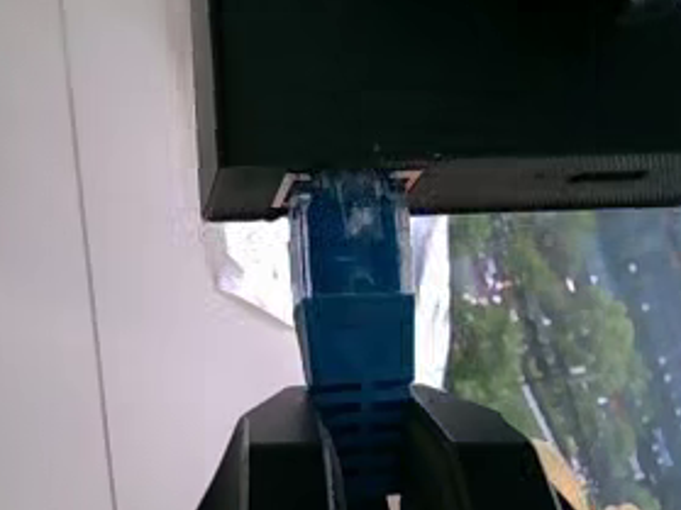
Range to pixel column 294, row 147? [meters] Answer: The camera is 0.091 m from pixel column 294, row 147.
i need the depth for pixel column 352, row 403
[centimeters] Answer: 9.3 cm from the camera.
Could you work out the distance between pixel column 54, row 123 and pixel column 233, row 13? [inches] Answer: 9.5 in or so.
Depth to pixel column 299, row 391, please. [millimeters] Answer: Maybe 96 mm.
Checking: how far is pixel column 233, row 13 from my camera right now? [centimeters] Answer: Estimated at 9.1 cm.
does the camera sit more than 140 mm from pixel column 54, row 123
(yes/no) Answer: Yes
